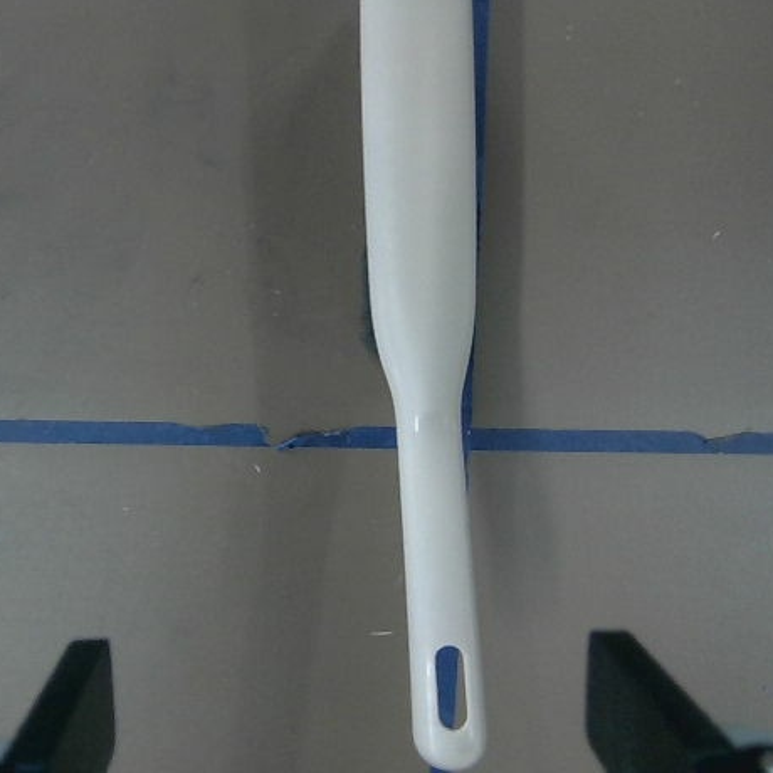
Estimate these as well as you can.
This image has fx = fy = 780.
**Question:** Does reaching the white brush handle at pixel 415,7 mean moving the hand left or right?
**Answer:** Right

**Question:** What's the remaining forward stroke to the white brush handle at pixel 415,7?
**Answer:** 0.117 m

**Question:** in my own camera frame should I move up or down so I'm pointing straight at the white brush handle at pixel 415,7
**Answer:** Up

